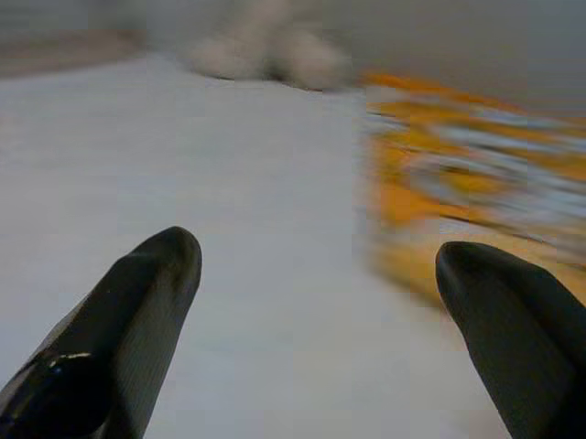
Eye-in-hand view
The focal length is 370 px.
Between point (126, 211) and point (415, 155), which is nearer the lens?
Point (126, 211)

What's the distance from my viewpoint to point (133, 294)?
Approx. 6.7 centimetres

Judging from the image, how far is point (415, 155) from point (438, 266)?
Approx. 55.0 centimetres

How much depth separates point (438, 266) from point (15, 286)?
Approx. 18.4 centimetres

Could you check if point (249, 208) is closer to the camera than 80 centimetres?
Yes

